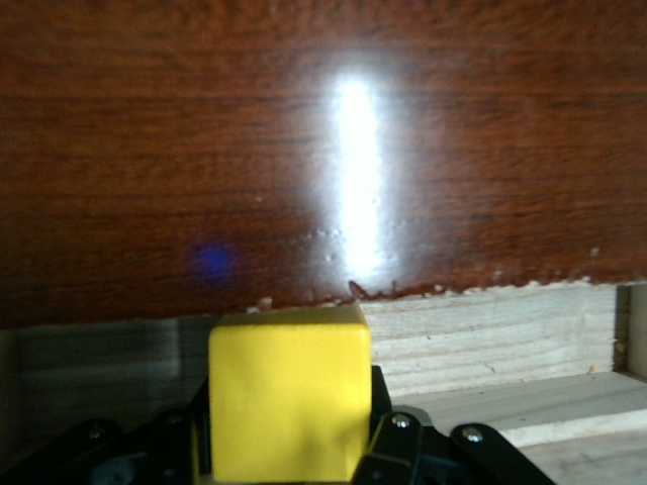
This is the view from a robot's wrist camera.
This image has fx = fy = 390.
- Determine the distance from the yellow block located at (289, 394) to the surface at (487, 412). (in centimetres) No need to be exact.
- approx. 11 centimeters
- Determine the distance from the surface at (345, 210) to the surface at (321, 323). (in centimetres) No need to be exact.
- approx. 4 centimeters
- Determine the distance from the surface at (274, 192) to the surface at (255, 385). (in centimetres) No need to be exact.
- approx. 6 centimeters
